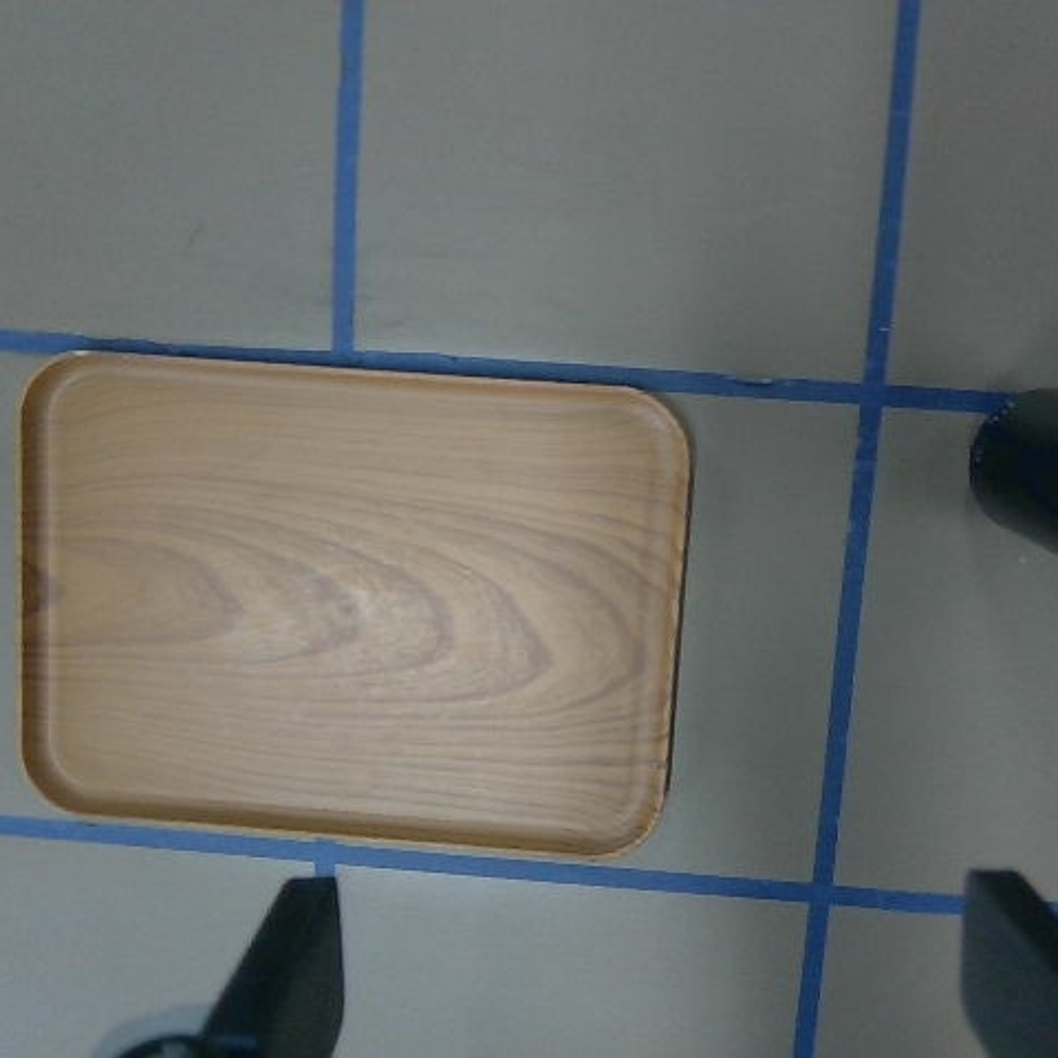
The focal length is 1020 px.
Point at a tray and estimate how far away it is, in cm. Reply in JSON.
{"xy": [351, 605], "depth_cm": 48.2}
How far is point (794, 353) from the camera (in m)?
0.461
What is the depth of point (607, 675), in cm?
48.1
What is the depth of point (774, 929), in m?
0.497
